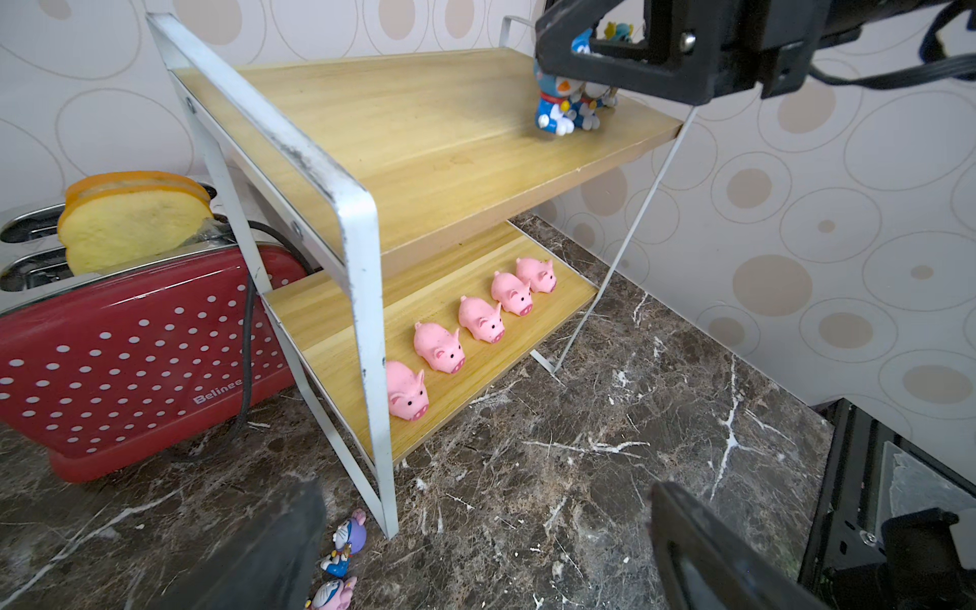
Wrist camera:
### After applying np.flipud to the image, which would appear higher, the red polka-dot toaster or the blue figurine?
the red polka-dot toaster

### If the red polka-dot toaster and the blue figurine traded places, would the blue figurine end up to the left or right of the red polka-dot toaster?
left

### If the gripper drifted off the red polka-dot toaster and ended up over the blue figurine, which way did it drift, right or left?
right

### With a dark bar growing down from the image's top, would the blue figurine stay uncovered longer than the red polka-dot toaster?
no

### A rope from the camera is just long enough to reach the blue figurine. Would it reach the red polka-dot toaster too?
no

